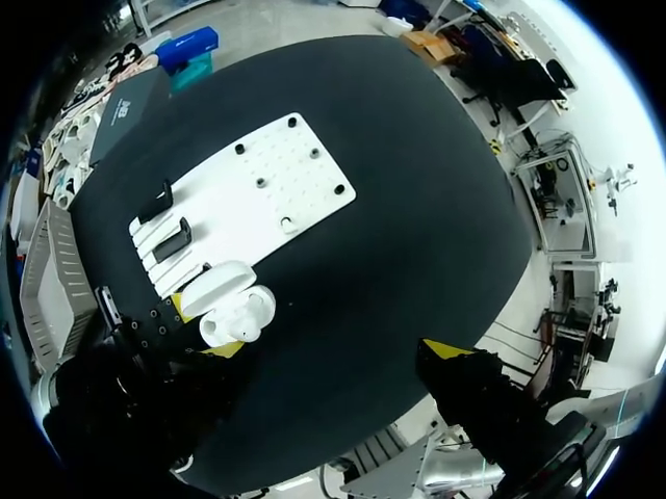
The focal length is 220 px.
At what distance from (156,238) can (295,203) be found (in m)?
0.198

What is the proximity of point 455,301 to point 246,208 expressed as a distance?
13.96 inches

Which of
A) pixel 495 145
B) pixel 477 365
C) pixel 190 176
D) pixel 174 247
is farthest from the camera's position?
pixel 495 145

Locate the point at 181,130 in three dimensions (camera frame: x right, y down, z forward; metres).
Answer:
(-0.238, -0.200, 0.227)

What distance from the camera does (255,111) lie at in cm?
25.5

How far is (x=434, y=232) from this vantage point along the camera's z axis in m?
0.323

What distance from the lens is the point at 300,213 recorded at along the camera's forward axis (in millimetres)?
266

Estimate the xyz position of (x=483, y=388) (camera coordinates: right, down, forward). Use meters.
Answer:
(0.056, 0.049, 0.060)

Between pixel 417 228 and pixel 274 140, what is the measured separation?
0.796 ft

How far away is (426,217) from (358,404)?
1.039 ft

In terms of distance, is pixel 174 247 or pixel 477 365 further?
pixel 174 247

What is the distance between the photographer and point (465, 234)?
1.119 feet

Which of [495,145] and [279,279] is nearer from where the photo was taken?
[279,279]

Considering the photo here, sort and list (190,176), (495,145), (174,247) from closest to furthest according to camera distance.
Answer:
(174,247) < (190,176) < (495,145)

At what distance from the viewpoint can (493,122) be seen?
1417mm

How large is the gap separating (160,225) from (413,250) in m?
0.362

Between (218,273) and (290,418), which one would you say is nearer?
(218,273)

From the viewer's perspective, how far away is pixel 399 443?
45.3cm

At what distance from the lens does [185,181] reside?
22.7 cm

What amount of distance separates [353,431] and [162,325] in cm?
34.7

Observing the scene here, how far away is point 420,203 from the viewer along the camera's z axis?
0.317 metres

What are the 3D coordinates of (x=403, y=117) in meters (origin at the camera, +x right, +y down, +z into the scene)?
(0.115, -0.251, 0.312)

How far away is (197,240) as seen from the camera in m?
0.234
